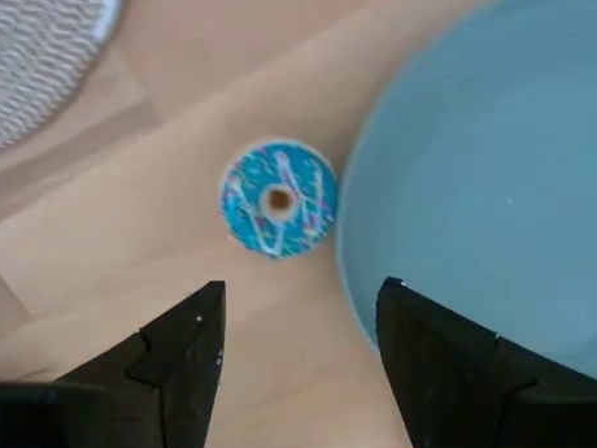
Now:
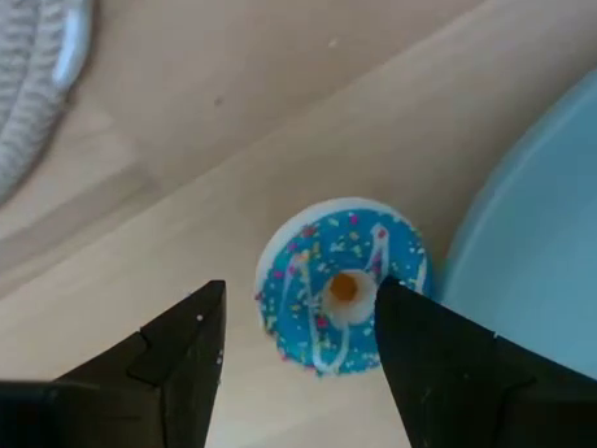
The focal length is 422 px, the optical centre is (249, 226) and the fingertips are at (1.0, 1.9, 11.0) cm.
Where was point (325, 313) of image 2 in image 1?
[263, 216]
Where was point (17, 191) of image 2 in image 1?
[59, 114]
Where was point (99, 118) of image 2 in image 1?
[121, 66]
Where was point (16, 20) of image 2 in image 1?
out of view
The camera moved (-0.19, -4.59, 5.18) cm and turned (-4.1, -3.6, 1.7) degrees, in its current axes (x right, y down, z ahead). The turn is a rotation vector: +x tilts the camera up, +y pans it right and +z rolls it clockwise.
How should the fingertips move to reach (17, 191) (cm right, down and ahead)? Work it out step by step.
Same point in image 1: (59, 114)
Lens distortion: small
Corrected for the turn = (59, 114) rotated by (4.1, 3.6, -1.7) degrees = (83, 90)
Disparity in y = 90 - 191 = -101 px
Pixels from centre = 90 - 226 = -136 px
Depth = (focal length * move down - pixels from centre * move ahead) / disparity = (422 * (-4.59) - (-136) * 5.18) / (-101) = (-1936.98 - (-704.48)) / (-101) = -1232.5 / (-101) = 12.2 cm
Right of the camera = (x - centre x) * depth / focal length = (17 - 249) * 12.2 / 422 = -6.7 cm
Down from the camera = (y - centre y) * depth / focal length = (191 - 226) * 12.2 / 422 = -1.0 cm
From the fingertips = (right, down, depth) - fingertips = (-6.7, -1.0, 12.2) - (1.0, 1.9, 11.0) = (-7.7, -2.9, 1.2) cm
Would closing now pinch that exact spot? no
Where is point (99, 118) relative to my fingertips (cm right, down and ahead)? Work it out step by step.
Same point in image 1: (121, 66)
Lens distortion: small
Corrected for the turn = (121, 66) rotated by (4.1, 3.6, -1.7) degrees = (141, 37)
Disparity in y = 37 - 118 = -81 px
Pixels from centre = 37 - 226 = -189 px
Depth = (focal length * move down - pixels from centre * move ahead) / disparity = (422 * (-4.59) - (-189) * 5.18) / (-81) = (-1936.98 - (-979.02)) / (-81) = -957.96 / (-81) = 11.8 cm
Right of the camera = (x - centre x) * depth / focal length = (99 - 249) * 11.8 / 422 = -4.2 cm
Down from the camera = (y - centre y) * depth / focal length = (118 - 226) * 11.8 / 422 = -3.0 cm
From the fingertips = (right, down, depth) - fingertips = (-4.2, -3.0, 11.8) - (1.0, 1.9, 11.0) = (-5.2, -4.9, 0.8) cm
Would closing now pinch that exact spot? no
